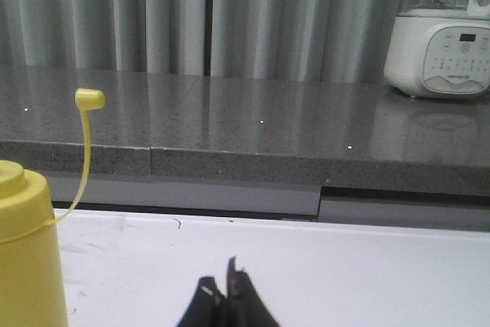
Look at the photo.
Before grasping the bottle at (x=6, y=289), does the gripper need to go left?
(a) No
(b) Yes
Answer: (b)
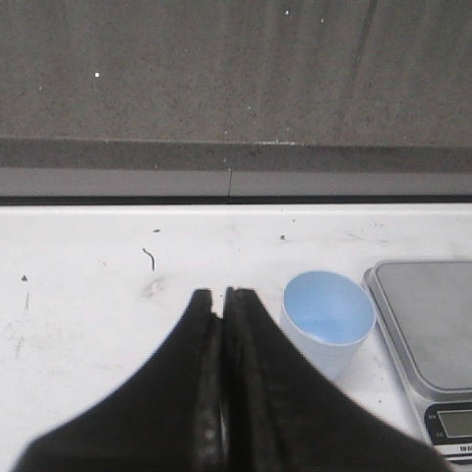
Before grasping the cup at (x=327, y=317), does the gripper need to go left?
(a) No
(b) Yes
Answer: (a)
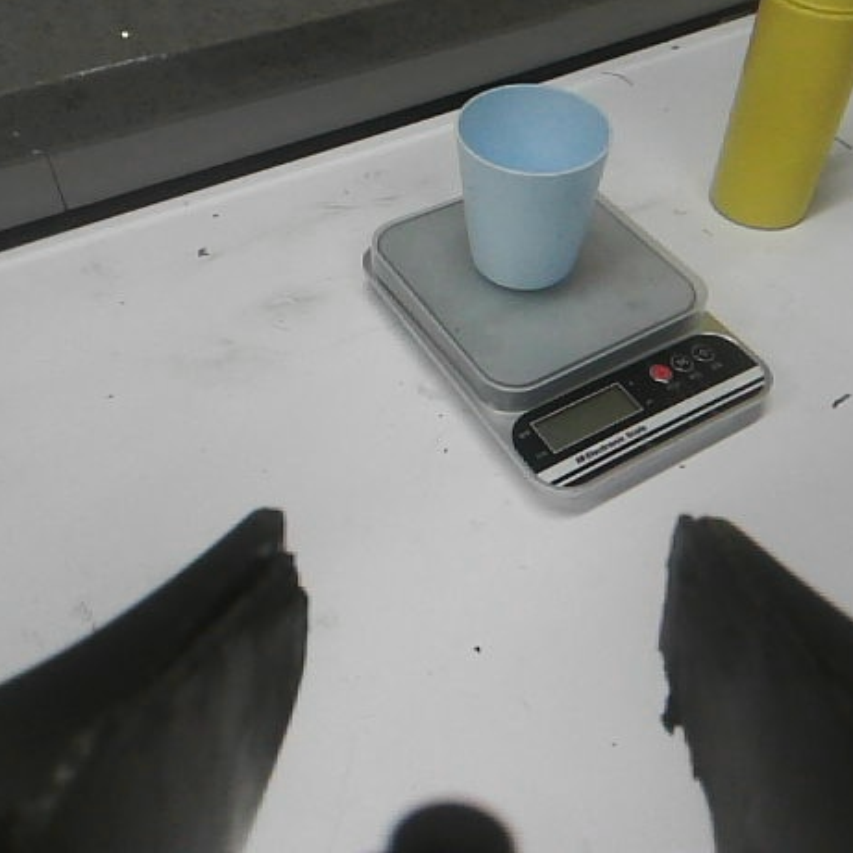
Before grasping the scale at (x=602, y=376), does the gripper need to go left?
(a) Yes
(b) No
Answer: (b)
